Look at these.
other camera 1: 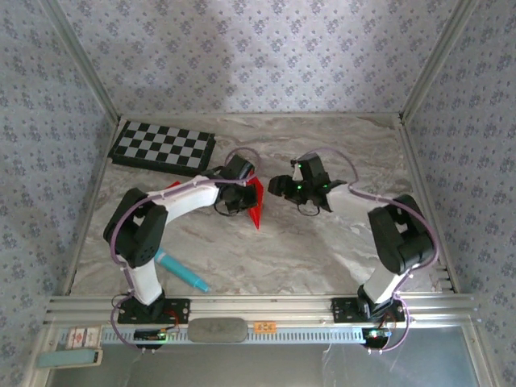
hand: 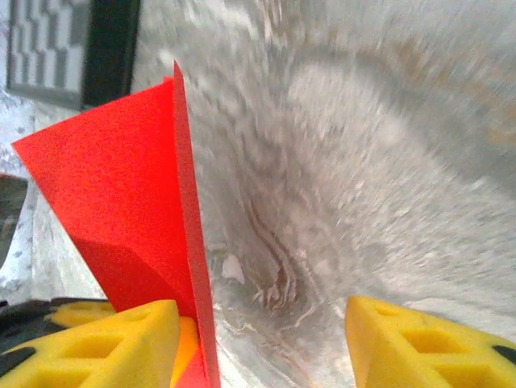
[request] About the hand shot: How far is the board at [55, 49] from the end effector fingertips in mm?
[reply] Approx. 379 mm
